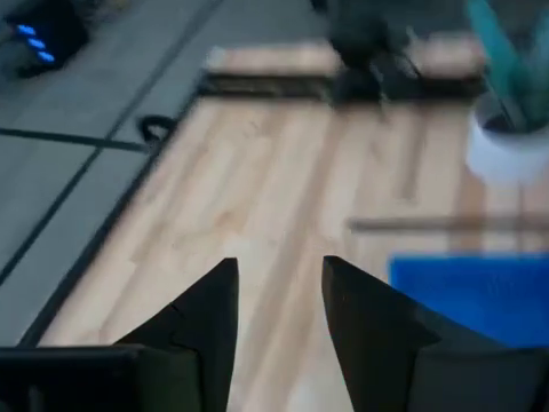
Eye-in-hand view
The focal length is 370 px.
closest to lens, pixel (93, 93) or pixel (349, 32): pixel (349, 32)
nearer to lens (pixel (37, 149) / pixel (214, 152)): pixel (214, 152)
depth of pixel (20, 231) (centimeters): 195.4
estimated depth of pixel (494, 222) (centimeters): 50.8
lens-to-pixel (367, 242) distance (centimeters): 53.2
